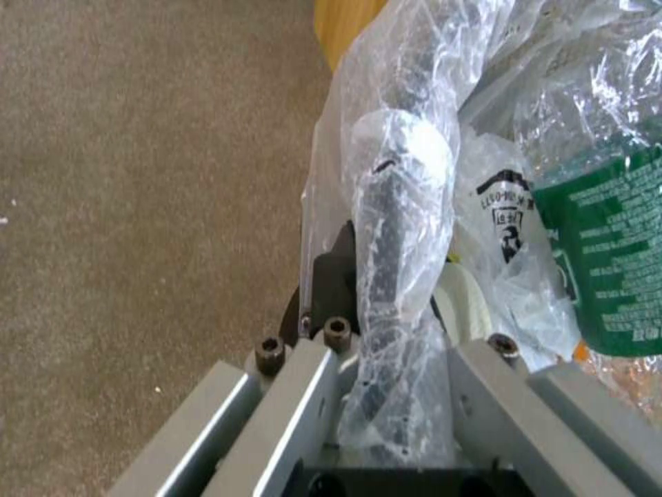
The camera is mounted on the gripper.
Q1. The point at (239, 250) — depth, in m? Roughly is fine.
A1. ~0.45 m

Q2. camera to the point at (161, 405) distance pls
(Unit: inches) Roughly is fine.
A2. ~14 in

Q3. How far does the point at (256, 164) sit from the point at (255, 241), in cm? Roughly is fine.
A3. ~11 cm

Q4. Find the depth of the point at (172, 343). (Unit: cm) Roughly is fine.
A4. ~39 cm

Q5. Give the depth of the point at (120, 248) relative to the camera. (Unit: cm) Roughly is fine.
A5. ~42 cm

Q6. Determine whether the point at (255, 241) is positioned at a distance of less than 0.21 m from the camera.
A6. no

